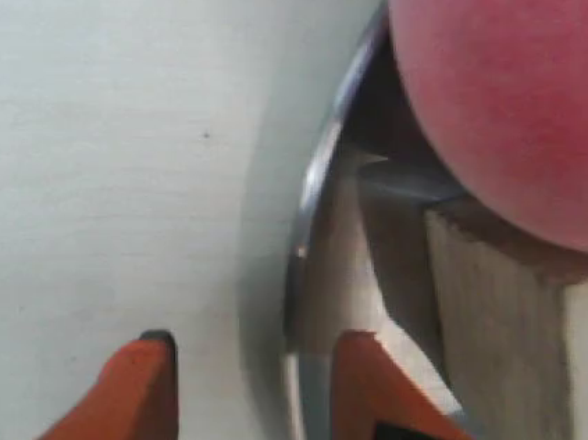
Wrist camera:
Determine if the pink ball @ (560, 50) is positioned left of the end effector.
No
